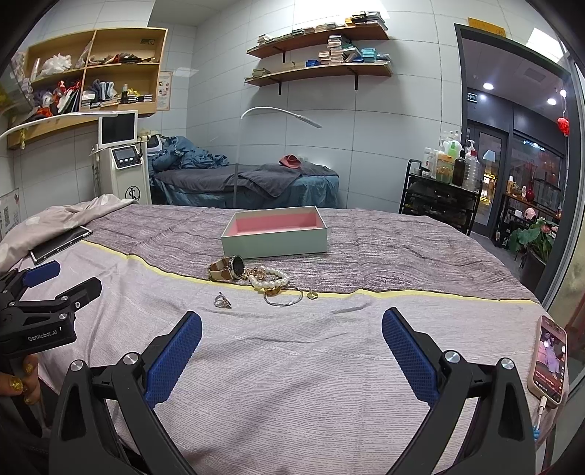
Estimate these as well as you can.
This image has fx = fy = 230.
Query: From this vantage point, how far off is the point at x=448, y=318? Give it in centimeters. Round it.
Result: 22 centimeters.
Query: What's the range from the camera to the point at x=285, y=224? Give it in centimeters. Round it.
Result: 55 centimeters.
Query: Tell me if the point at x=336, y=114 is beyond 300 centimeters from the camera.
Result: No.
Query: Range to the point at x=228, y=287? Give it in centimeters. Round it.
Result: 33 centimeters.
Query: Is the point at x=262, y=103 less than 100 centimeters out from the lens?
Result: No.
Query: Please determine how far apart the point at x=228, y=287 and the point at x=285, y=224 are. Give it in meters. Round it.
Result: 0.26 meters.
